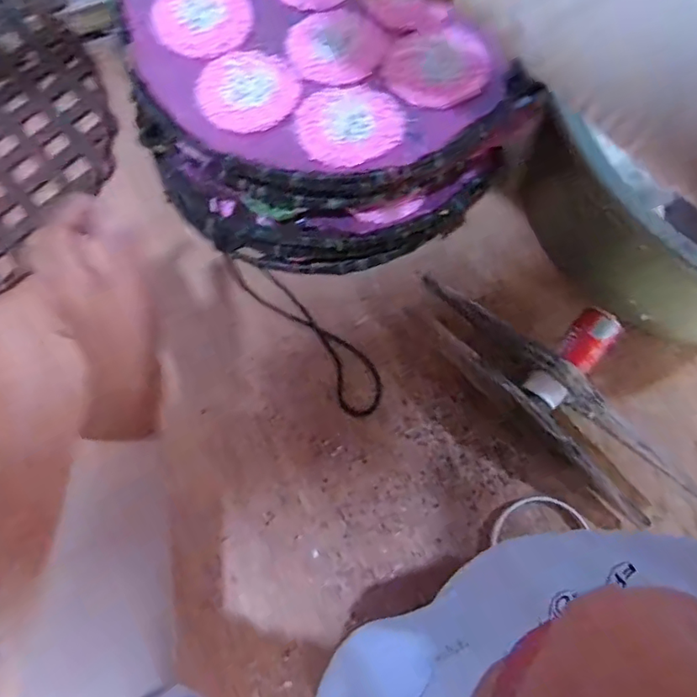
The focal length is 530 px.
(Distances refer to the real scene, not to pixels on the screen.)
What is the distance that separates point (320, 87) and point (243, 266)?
0.587 feet

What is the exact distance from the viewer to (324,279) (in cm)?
52.8

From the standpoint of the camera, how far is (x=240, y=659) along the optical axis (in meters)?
0.423

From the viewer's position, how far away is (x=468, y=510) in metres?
0.463

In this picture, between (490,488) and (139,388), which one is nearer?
(139,388)

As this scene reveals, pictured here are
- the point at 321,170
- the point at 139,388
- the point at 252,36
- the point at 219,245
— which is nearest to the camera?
the point at 139,388

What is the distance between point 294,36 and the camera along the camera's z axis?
0.434 m

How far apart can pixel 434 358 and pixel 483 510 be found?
14.1cm

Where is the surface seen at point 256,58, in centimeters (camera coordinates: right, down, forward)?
(-7.5, -23.6, 42.7)

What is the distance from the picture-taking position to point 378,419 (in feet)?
1.581

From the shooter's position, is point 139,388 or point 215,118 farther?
point 215,118

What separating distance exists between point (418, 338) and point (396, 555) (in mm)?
193

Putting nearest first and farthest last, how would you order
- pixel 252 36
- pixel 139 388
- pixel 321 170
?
pixel 139 388
pixel 321 170
pixel 252 36

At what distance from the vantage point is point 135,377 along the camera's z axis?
320mm

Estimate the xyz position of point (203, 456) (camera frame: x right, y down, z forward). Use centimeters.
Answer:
(-12.7, 9.5, 46.5)

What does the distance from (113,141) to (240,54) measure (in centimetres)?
19.6

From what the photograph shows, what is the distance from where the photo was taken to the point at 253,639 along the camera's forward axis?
42.9cm

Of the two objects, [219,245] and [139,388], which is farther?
[219,245]

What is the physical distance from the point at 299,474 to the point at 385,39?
375mm

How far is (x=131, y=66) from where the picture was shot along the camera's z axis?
424 mm

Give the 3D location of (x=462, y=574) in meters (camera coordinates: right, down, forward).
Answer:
(0.076, 0.152, 0.359)

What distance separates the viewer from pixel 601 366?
1.683 feet

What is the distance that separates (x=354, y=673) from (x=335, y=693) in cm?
1.6
